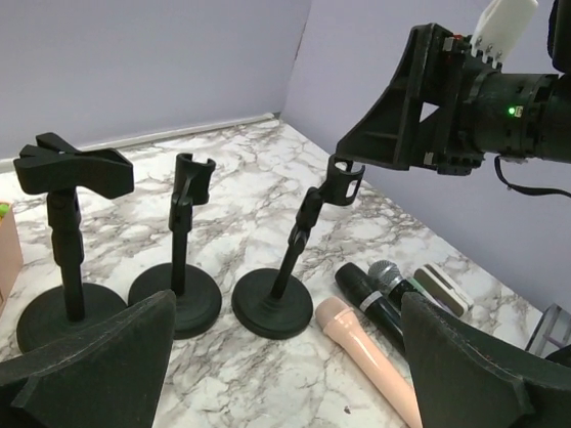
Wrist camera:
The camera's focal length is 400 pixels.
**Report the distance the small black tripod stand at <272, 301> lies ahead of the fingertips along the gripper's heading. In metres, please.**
0.208 m

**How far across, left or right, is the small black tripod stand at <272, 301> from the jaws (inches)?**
left: 1.5 in

